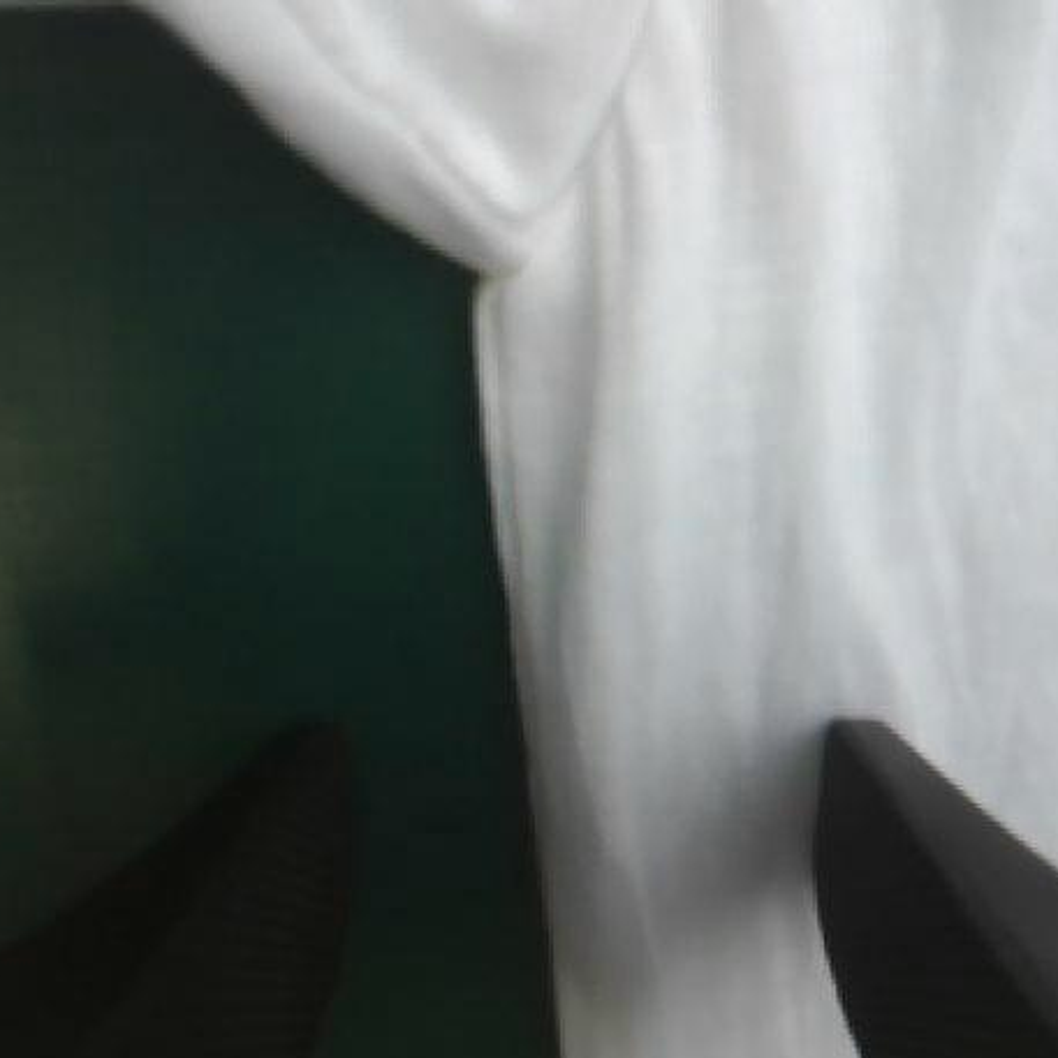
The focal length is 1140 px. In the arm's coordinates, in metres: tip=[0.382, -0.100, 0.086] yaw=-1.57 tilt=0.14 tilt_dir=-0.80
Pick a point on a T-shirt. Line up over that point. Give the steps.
T-shirt: at (904, 322)
Spot straight below the gripper: (597, 795)
Error right in the picture ≈ 0.032 m
Error up in the picture ≈ 0.048 m
Picture right, in the arm's axes = (cos(yaw), sin(yaw)) = (cos(-1.57), sin(-1.57)) = (0.001, -1.000)
Picture up, in the arm's axes = (-sin(yaw), cos(yaw)) = (1.000, 0.001)
Move = error right * picture right + error up * picture up = 0.032 * (0.001, -1.000) + 0.048 * (1.000, 0.001) = (0.048, -0.032) m
Goal = tip + move = (0.382, -0.100) + (0.048, -0.032) = (0.430, -0.132) m
Distance to move = sqrt(0.048^2 + (-0.032)^2) = 0.058 m
Lined up before the move (within 0.02 m)? 0.058 >= 0.02, so no
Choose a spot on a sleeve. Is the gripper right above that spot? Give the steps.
Sleeve: at (457, 114)
Spot straight below the gripper: (597, 795)
Error right in the picture ≈ -0.010 m
Error up in the picture ≈ 0.069 m
Picture right, in the arm's axes = (cos(yaw), sin(yaw)) = (cos(-1.57), sin(-1.57)) = (0.001, -1.000)
Picture up, in the arm's axes = (-sin(yaw), cos(yaw)) = (1.000, 0.001)
Move = error right * picture right + error up * picture up = -0.010 * (0.001, -1.000) + 0.069 * (1.000, 0.001) = (0.069, 0.010) m
Goal = tip + move = (0.382, -0.100) + (0.069, 0.010) = (0.451, -0.090) m
Distance to move = sqrt(0.069^2 + 0.010^2) = 0.070 m
Lined up (within 0.02 m)? 0.070 >= 0.02, so no
